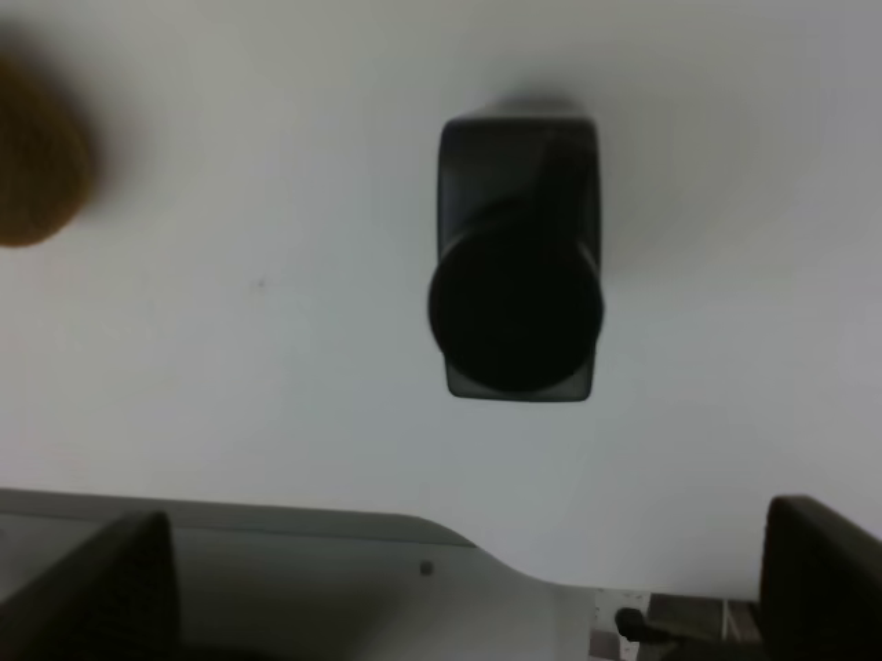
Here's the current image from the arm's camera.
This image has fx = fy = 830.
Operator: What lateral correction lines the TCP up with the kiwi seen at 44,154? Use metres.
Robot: left: 0.127 metres
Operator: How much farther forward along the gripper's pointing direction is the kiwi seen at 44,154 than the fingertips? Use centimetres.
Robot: about 16.7 centimetres
